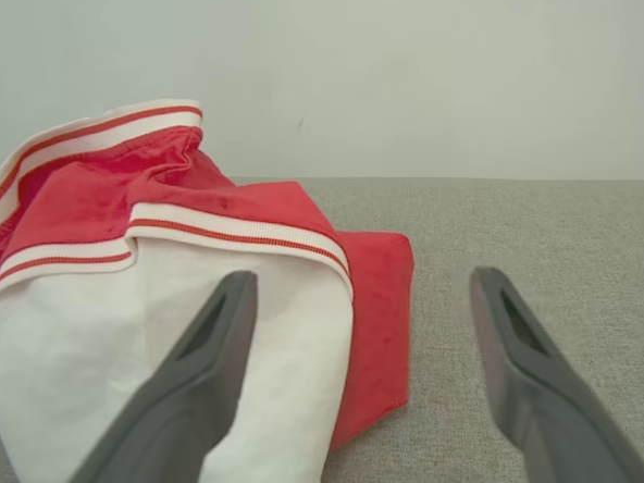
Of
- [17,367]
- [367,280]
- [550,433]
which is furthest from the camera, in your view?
[367,280]

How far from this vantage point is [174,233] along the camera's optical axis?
0.654 ft

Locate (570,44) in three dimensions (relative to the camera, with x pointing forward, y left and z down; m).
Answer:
(0.565, -0.271, -0.216)

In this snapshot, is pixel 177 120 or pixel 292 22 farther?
pixel 292 22

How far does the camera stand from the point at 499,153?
2.075ft

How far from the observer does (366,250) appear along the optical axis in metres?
0.237

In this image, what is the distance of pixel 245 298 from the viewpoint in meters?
0.105

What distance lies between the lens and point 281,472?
18.7cm

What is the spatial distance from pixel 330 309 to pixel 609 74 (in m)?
0.529

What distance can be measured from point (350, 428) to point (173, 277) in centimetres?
9.3

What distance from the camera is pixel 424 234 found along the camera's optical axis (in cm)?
37.0

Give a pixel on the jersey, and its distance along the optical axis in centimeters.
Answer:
(65, 350), 19.3 centimeters

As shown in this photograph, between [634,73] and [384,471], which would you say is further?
[634,73]

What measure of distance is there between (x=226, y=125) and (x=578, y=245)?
47.0 centimetres

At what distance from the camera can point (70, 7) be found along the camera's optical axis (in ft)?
2.159

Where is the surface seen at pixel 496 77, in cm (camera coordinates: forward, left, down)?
(59.7, -19.8, -18.6)

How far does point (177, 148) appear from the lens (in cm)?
24.4

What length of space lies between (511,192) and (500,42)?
23.0 centimetres
